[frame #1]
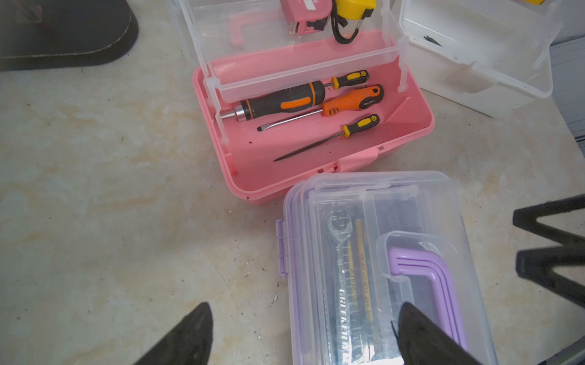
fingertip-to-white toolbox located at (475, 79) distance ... 396 millimetres
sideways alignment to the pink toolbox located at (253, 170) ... left 60 millimetres
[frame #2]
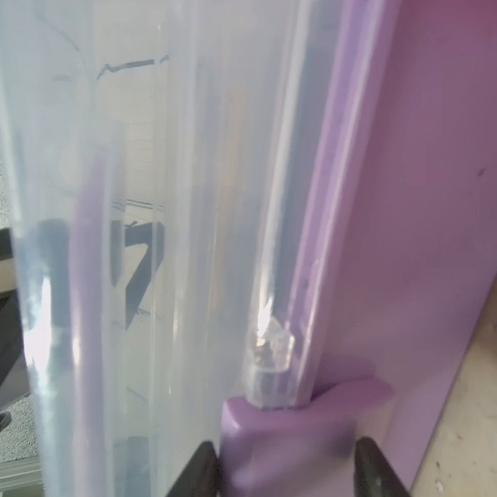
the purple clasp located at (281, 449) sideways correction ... left 2 millimetres
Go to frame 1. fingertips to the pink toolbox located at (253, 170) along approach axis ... 193 millimetres
